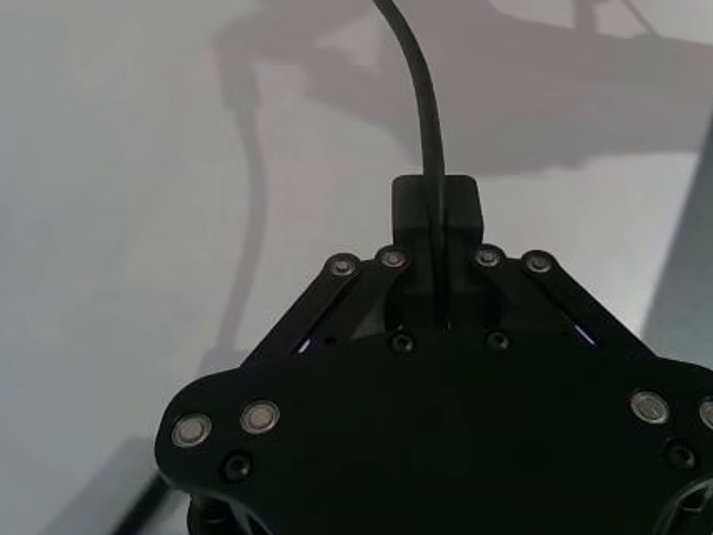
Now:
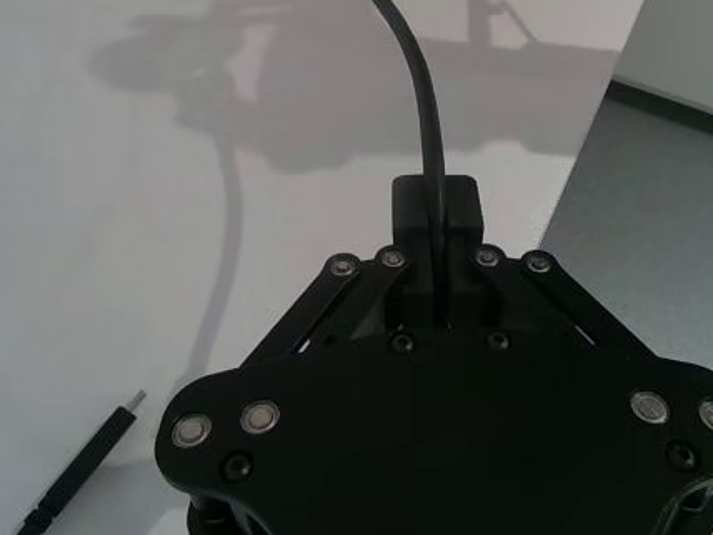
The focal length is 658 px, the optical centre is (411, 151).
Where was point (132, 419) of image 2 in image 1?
hidden
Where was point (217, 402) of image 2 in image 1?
on the gripper
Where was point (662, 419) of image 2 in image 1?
on the gripper
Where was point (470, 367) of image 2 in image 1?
on the gripper
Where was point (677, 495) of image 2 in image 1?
on the gripper
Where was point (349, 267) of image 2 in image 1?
on the gripper
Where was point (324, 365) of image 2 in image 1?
on the gripper
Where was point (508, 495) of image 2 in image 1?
on the gripper
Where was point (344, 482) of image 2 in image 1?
on the gripper
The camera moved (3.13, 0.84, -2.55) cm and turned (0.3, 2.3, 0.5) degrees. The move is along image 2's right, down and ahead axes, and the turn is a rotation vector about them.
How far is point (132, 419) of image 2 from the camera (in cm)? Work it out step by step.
Match in image 1: hidden, so can't triangulate
Estimated depth: about 22.5 cm
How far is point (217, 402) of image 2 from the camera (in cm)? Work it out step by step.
Match in image 1: it moves with the camera, so can't triangulate
Estimated depth: about 10.5 cm
